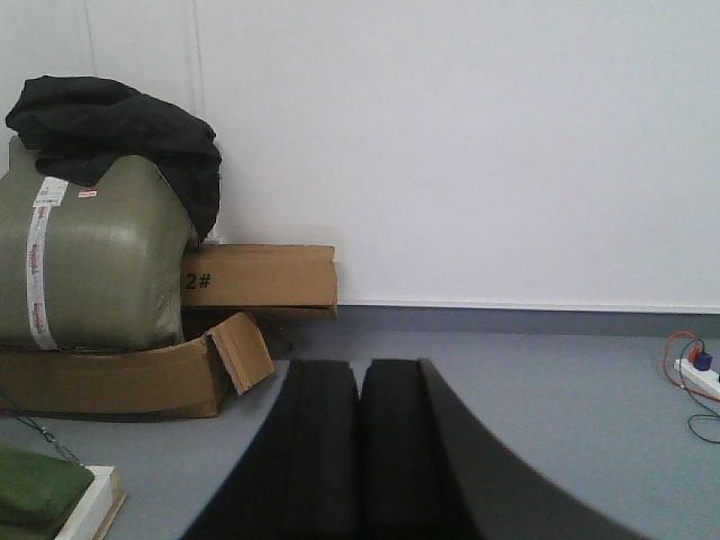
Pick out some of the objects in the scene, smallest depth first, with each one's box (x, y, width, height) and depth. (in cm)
green fabric bundle: [0, 443, 94, 97]; 109.9 cm
green cylindrical bag: [0, 137, 194, 215]; 144.0 cm
open cardboard box: [0, 313, 274, 104]; 152.0 cm
black cloth: [6, 75, 214, 163]; 155.0 cm
blue power plug: [693, 351, 19, 20]; 180.0 cm

